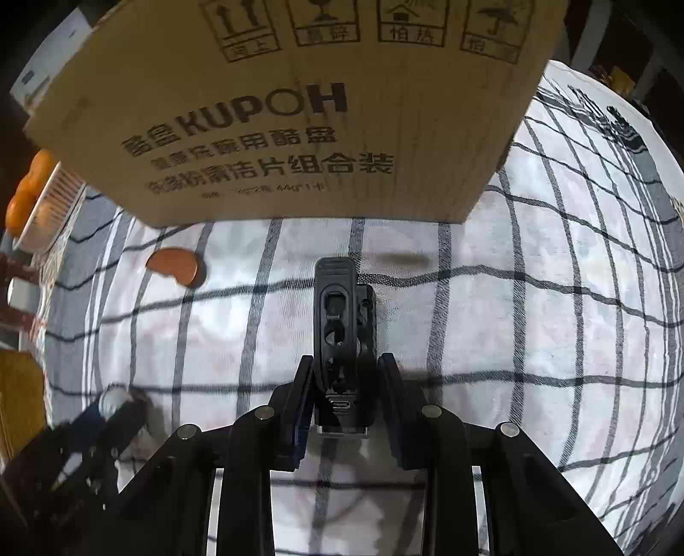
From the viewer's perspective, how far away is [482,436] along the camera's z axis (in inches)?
2.59

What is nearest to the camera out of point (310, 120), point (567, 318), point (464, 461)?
point (464, 461)

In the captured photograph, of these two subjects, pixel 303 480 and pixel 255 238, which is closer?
pixel 303 480

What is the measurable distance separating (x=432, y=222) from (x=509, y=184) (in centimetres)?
7.2

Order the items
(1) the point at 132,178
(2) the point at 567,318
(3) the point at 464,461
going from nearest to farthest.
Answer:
(3) the point at 464,461 < (1) the point at 132,178 < (2) the point at 567,318

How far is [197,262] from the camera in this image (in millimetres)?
144

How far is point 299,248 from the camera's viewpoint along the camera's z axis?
0.15 metres

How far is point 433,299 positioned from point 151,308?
0.604 ft

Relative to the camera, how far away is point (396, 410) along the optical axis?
0.253 feet

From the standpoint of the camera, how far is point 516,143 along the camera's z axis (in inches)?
6.13

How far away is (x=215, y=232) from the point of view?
6.23 inches

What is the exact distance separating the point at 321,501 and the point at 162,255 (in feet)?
0.60

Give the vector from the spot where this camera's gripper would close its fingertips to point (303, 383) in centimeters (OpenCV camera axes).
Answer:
(-1.6, -0.4, -3.8)

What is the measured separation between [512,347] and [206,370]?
0.17m

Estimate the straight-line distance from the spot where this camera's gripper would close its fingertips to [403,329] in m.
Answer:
0.03

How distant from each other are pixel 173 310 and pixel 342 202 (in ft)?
0.42

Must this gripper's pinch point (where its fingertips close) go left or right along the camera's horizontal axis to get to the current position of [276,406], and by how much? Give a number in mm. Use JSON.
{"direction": "left", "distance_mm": 25}

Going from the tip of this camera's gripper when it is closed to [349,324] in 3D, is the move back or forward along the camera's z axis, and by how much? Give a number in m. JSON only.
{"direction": "back", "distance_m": 0.035}

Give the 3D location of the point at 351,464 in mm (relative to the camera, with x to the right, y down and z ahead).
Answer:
(3, 87, 116)

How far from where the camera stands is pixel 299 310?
0.458 ft

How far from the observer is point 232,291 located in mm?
147

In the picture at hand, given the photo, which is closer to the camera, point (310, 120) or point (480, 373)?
point (310, 120)

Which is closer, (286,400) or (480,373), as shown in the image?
(286,400)

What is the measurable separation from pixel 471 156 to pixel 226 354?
15.6cm

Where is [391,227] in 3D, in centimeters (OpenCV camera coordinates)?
(2.6, -3.8, 14.5)

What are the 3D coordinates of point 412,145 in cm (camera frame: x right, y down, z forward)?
(2.5, -5.5, 8.4)

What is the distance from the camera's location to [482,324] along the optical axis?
4.97 inches
